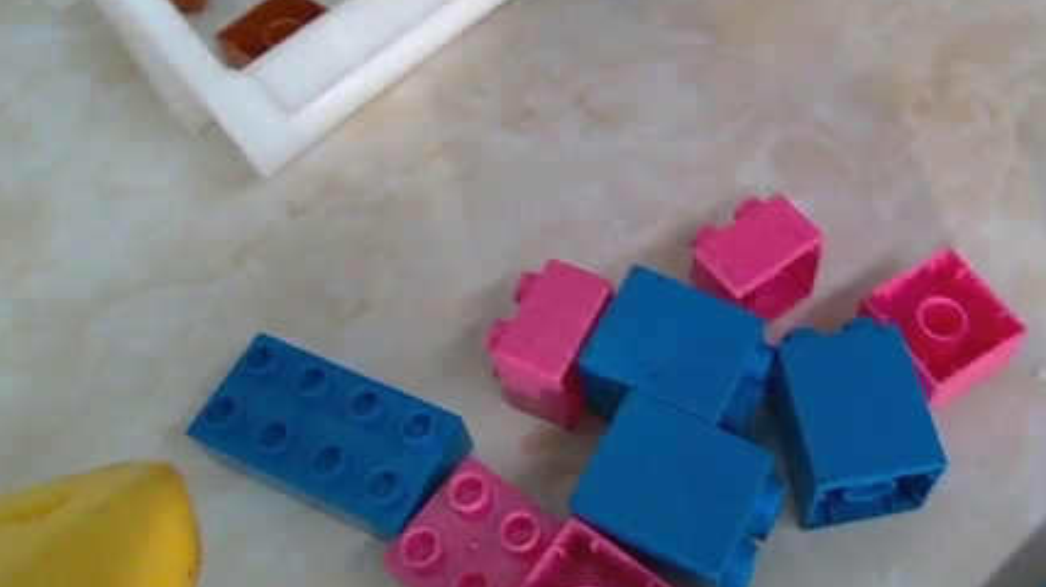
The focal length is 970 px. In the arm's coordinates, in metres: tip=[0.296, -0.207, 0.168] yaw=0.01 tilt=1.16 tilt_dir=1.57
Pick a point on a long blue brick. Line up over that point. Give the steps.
Long blue brick: at (343, 441)
Spot straight below the gripper: below the image
Offset right in the image ≈ -0.079 m
Offset up in the image ≈ 0.068 m
Image right, in the arm's axes = (cos(yaw), sin(yaw)) = (cos(0.01), sin(0.01)) = (1.000, 0.010)
Image up, in the arm's axes = (-sin(yaw), cos(yaw)) = (-0.010, 1.000)
Move = offset right * image right + offset up * image up = -0.079 * (1.000, 0.010) + 0.068 * (-0.010, 1.000) = (-0.080, 0.067) m
Goal = tip + move = (0.296, -0.207) + (-0.080, 0.067) = (0.216, -0.140) m
Distance to move = sqrt((-0.080)^2 + 0.067^2) = 0.104 m
Lined up to begin with (within 0.02 m)? 0.104 >= 0.02, so no
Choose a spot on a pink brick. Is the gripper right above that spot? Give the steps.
Pink brick: at (756, 260)
Spot straight below the gripper: below the image
Offset right in the image ≈ 0.025 m
Offset up in the image ≈ 0.113 m
Image right, in the arm's axes = (cos(yaw), sin(yaw)) = (cos(0.01), sin(0.01)) = (1.000, 0.010)
Image up, in the arm's axes = (-sin(yaw), cos(yaw)) = (-0.010, 1.000)
Move = offset right * image right + offset up * image up = 0.025 * (1.000, 0.010) + 0.113 * (-0.010, 1.000) = (0.024, 0.113) m
Goal = tip + move = (0.296, -0.207) + (0.024, 0.113) = (0.320, -0.094) m
Distance to move = sqrt(0.024^2 + 0.113^2) = 0.116 m
Lined up (within 0.02 m)? 0.116 >= 0.02, so no
